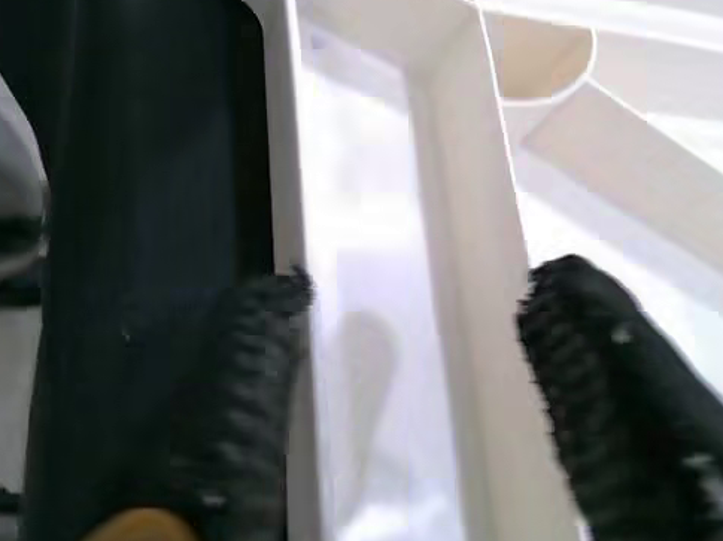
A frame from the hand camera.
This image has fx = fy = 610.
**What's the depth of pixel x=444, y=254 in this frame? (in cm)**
Maybe 16.6 centimeters.

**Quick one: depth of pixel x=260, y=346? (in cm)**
Its depth is about 7.9 centimeters.

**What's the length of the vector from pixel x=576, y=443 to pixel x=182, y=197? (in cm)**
Just about 10.2 centimeters.

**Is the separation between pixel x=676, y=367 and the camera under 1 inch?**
No.

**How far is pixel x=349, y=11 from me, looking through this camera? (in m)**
0.171 meters, roughly.

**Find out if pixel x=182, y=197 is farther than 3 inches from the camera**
Yes.

